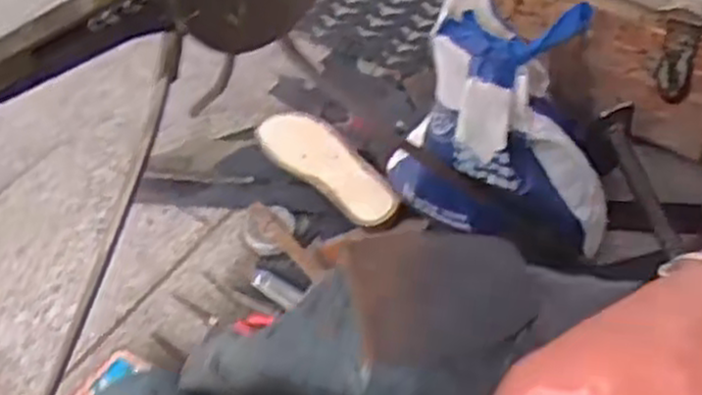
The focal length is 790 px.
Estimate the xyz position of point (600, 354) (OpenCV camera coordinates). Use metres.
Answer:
(0.090, 0.056, 0.283)

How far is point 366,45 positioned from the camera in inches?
42.66

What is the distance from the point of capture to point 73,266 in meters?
0.95

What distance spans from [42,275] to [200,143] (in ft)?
0.80

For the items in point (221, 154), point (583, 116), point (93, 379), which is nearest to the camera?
point (93, 379)

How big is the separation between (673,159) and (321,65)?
1.535 feet

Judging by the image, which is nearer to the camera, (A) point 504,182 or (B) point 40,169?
(A) point 504,182

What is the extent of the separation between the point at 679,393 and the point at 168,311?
2.314 ft

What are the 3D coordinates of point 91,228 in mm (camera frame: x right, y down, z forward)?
(-315, 38, 970)

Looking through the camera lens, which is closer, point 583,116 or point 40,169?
point 583,116

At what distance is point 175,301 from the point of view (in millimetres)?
893

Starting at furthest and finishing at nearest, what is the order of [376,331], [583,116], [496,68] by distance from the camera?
[583,116] > [496,68] > [376,331]

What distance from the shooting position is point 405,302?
40.6 cm

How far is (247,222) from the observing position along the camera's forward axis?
939mm

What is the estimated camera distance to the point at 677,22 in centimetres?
77.5

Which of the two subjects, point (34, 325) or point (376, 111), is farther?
point (376, 111)

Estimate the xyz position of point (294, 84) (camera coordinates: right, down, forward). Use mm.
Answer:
(-77, -154, 1071)

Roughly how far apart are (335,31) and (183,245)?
1.204ft

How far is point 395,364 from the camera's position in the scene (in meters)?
0.39

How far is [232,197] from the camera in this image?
3.230 ft

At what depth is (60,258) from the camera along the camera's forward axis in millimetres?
959

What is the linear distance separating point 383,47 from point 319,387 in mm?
746

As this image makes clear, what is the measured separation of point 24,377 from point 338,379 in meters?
0.59
